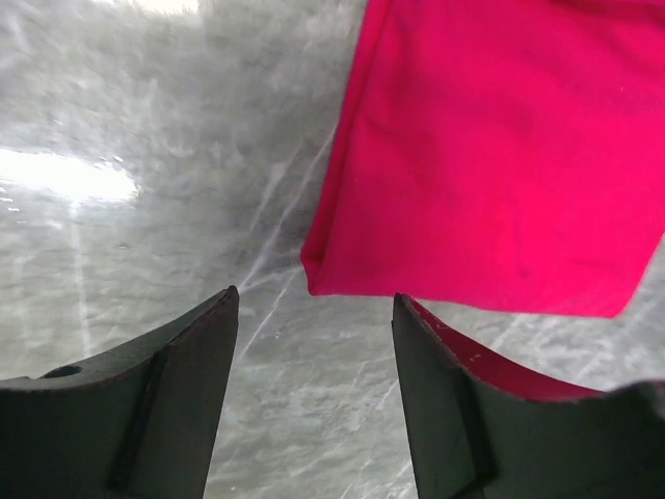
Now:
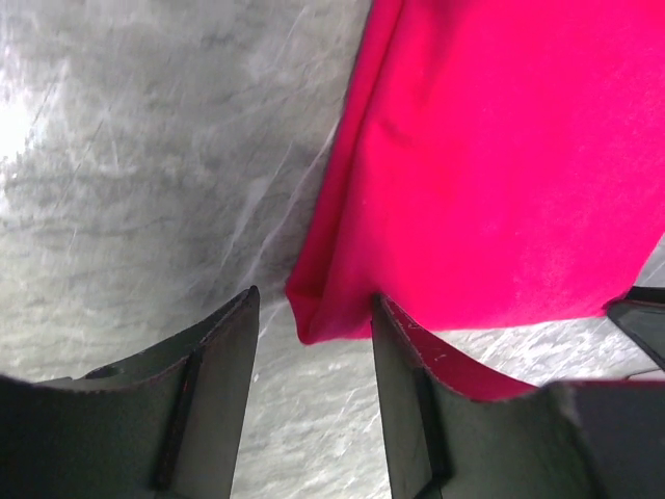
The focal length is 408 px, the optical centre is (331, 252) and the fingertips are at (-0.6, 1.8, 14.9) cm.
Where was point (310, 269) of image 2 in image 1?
[318, 239]
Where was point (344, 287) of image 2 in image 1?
[344, 251]
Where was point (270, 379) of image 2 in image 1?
[289, 339]
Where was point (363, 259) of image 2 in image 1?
[357, 231]
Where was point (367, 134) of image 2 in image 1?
[356, 130]
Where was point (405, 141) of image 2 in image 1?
[386, 136]
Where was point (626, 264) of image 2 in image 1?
[627, 264]
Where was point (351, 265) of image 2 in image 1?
[347, 236]
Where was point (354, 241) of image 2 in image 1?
[351, 214]
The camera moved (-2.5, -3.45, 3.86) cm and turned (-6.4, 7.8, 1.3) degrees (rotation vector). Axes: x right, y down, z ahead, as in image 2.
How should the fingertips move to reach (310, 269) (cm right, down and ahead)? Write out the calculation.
Same point in image 1: (318, 239)
Lens distortion: small
Corrected for the turn = (318, 239) rotated by (6.4, -7.8, -1.3) degrees = (261, 193)
Disparity in y = 193 - 269 = -76 px
Pixels from centre = 193 - 252 = -59 px
Depth = (focal length * move down - pixels from centre * move ahead) / disparity = (408 * (-3.45) - (-59) * 3.86) / (-76) = (-1407.6 - (-227.74)) / (-76) = -1179.86 / (-76) = 15.5 cm
Right of the camera = (x - centre x) * depth / focal length = (310 - 331) * 15.5 / 408 = -0.8 cm
Down from the camera = (y - centre y) * depth / focal length = (269 - 252) * 15.5 / 408 = 0.6 cm
Offset = (right, down, depth) - fingertips = (-0.8, 0.6, 15.5) - (-0.6, 1.8, 14.9) = (-0.2, -1.2, 0.6) cm
Between the fingers? maybe
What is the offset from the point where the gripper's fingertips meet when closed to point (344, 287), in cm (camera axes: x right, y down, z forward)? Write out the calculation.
Same point in image 1: (344, 251)
Lens distortion: small
Corrected for the turn = (344, 251) rotated by (6.4, -7.8, -1.3) degrees = (288, 205)
Disparity in y = 205 - 287 = -82 px
Pixels from centre = 205 - 252 = -47 px
Depth = (focal length * move down - pixels from centre * move ahead) / disparity = (408 * (-3.45) - (-47) * 3.86) / (-82) = (-1407.6 - (-181.42)) / (-82) = -1226.18 / (-82) = 15.0 cm
Right of the camera = (x - centre x) * depth / focal length = (344 - 331) * 15.0 / 408 = 0.5 cm
Down from the camera = (y - centre y) * depth / focal length = (287 - 252) * 15.0 / 408 = 1.3 cm
Offset = (right, down, depth) - fingertips = (0.5, 1.3, 15.0) - (-0.6, 1.8, 14.9) = (1.1, -0.5, 0.1) cm
Between the fingers? yes
